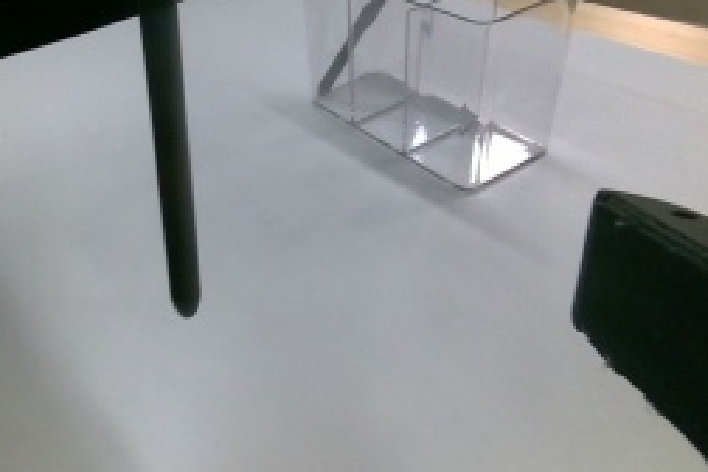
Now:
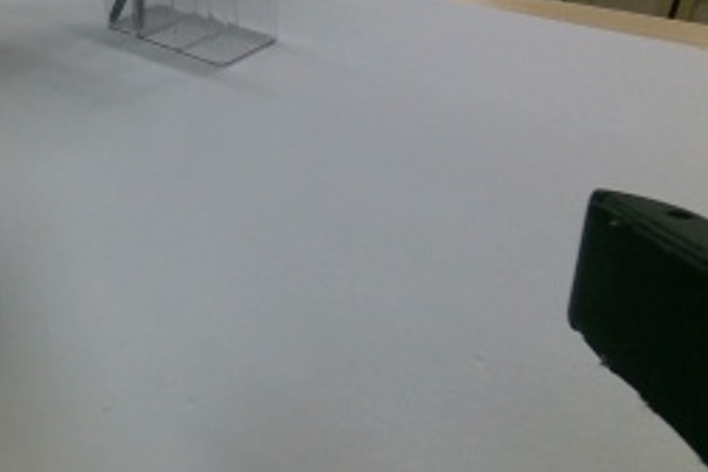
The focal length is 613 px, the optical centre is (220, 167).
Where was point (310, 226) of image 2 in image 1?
out of view
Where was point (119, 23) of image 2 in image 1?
[329, 97]
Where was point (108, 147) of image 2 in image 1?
[307, 318]
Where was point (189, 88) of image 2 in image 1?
[420, 223]
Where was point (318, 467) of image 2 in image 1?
out of view
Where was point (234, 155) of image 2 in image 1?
[494, 375]
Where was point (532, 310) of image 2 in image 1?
out of view
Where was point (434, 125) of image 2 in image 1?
out of view
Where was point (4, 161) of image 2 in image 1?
[173, 317]
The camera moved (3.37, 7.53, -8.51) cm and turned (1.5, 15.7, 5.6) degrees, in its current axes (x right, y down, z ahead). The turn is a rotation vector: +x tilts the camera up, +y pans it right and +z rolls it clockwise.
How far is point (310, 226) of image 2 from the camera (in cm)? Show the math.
Same point in image 1: out of view, so can't triangulate
Depth by eye ≈ 25.8 cm
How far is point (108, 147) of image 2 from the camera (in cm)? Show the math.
Same point in image 1: (307, 318)
Lens distortion: small
With the camera's turn undone = (307, 318) rotated by (-1.5, -15.7, -5.6) degrees = (153, 333)
Shift in y = 333 − 147 = 186 px
Pixels from centre = 333 − 167 = 166 px
Depth = (focal length × move down − pixels from centre × move ahead) ÷ shift = (613 × 7.53 − 166 × (-8.51)) ÷ 186 = (4615.89 − (-1412.66)) ÷ 186 = 6028.55 ÷ 186 = 32.4 cm
